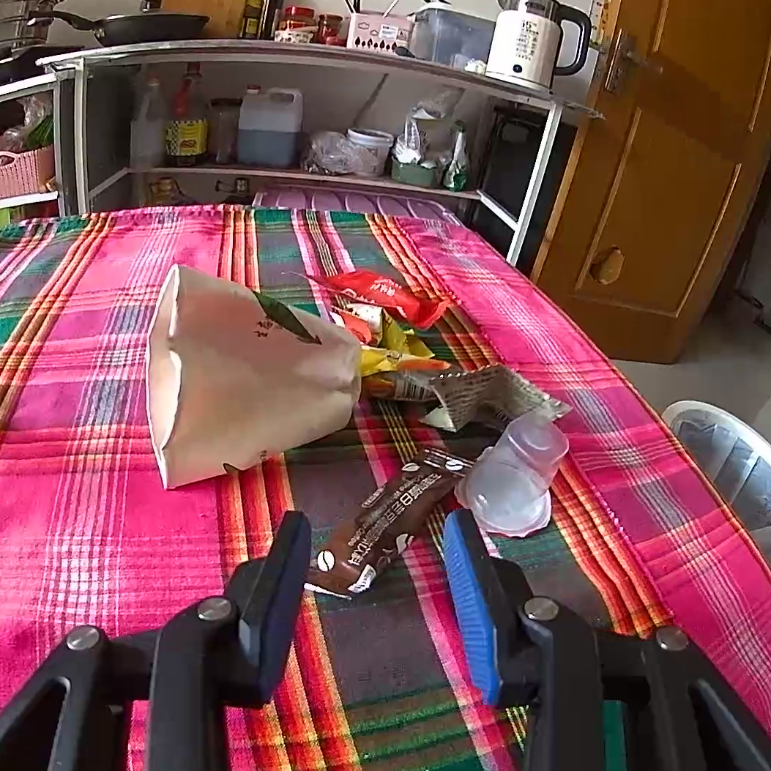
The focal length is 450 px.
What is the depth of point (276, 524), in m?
0.166
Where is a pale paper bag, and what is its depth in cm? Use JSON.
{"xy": [243, 379], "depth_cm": 17.5}
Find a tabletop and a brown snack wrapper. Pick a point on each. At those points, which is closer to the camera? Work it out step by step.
Tabletop: pixel (38, 548), depth ≈ 13.2 cm
Brown snack wrapper: pixel (389, 526), depth ≈ 17.0 cm
Depths: 13.2 < 17.0
Answer: tabletop
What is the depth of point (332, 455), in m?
0.199
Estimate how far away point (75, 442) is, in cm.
17.3
